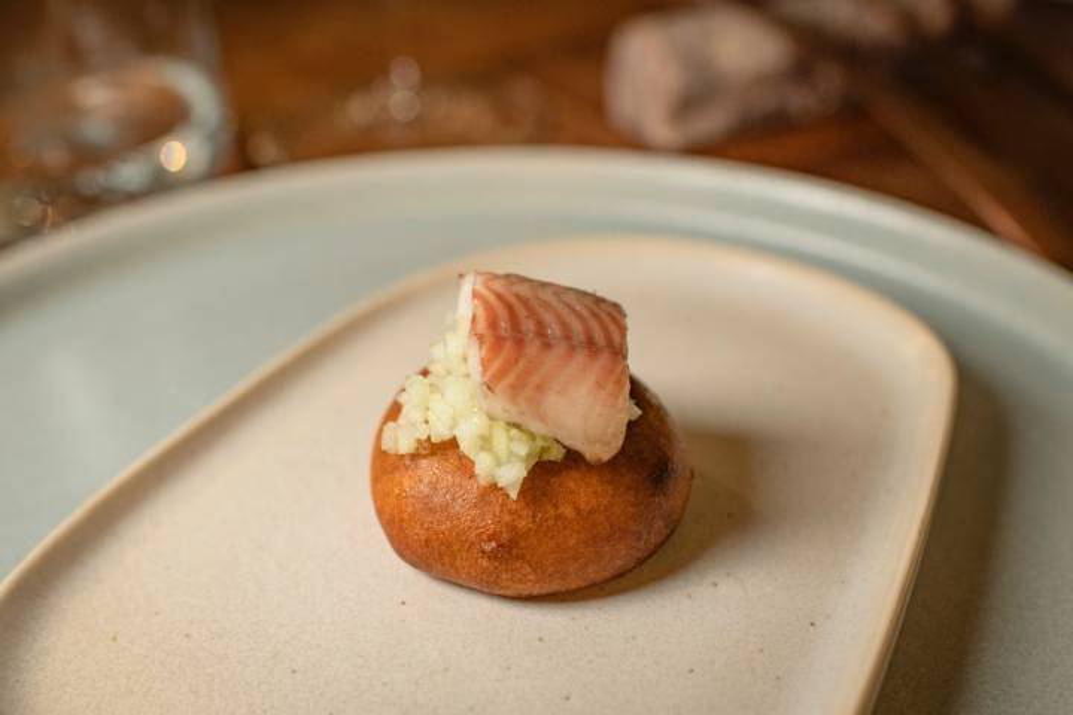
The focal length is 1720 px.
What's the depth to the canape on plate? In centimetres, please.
~28.7 centimetres
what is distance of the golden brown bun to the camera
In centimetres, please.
~28.9 centimetres
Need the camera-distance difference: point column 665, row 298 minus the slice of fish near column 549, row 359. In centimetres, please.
~8.1 centimetres
